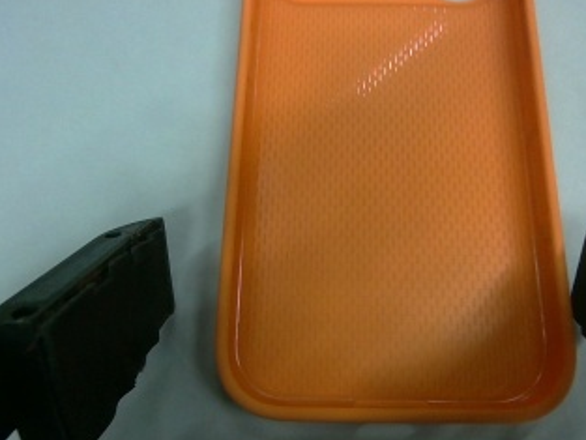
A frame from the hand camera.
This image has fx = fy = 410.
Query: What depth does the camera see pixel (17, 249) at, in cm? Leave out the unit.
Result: 10.4
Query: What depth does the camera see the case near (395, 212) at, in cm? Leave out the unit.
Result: 9.6
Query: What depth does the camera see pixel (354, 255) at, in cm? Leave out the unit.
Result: 9.4
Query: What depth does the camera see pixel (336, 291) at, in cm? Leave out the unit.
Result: 9.2
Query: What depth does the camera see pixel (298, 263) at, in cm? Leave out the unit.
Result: 9.5
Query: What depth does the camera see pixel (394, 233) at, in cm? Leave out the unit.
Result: 9.5
